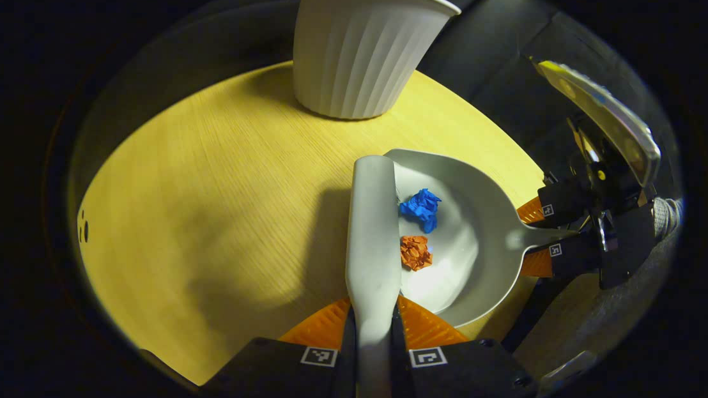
Based on this photo, what's the distance between the orange scrap @ x=415, y=251 and the round wooden table @ x=218, y=183? I need it in centimeters.
roughly 24.3 centimeters

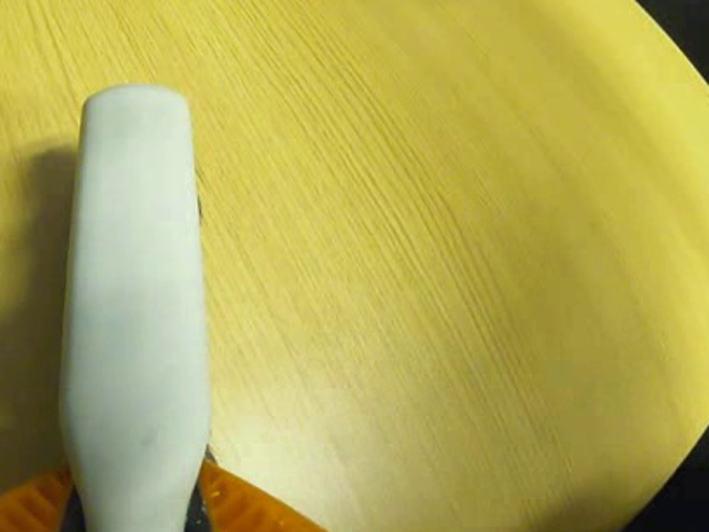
Based on this photo, what's the distance between the point at x=364, y=463 and the white broom handle @ x=136, y=295? I need it in centimeters.
roughly 12.9 centimeters

